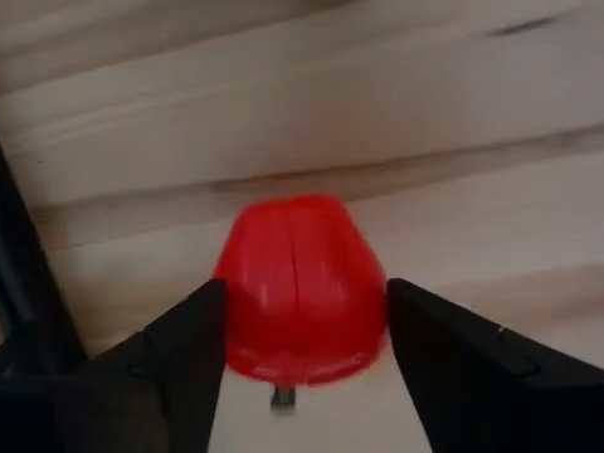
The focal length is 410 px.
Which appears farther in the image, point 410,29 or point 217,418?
point 217,418

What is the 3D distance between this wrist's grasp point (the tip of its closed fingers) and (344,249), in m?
0.017

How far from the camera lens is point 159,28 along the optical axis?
148 millimetres

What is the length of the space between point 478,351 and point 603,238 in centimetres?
13.2

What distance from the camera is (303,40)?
148 millimetres

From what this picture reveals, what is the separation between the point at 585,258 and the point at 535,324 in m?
0.033

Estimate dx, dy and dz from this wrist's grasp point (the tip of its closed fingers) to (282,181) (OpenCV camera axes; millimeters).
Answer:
(-10, -38, 53)

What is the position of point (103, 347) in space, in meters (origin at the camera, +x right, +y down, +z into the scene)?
(-0.096, 0.059, 0.189)

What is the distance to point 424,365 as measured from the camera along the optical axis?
0.284 feet

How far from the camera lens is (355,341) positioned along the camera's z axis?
104mm

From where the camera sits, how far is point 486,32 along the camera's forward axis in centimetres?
14.6

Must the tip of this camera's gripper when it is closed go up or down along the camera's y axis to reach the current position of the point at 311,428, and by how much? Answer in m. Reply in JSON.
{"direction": "down", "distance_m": 0.078}

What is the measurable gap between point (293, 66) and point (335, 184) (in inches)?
1.85

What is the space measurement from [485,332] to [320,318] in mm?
39

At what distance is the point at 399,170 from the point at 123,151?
4.35 inches

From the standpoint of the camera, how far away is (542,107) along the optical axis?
0.501 feet

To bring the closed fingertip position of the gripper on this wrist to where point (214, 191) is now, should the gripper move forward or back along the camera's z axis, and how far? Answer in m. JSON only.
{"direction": "forward", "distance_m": 0.055}

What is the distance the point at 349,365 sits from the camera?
105 millimetres

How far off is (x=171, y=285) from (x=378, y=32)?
0.431 feet

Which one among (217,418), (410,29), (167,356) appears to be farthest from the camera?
(217,418)

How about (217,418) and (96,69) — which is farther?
(217,418)

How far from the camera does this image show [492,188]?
16.1cm

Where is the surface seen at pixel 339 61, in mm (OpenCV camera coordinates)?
(13, -60, 150)

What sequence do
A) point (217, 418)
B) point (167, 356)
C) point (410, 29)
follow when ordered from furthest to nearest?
point (217, 418) → point (410, 29) → point (167, 356)

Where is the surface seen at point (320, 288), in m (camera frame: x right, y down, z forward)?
(0.004, 0.016, 0.104)

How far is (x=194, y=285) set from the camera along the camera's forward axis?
178 millimetres
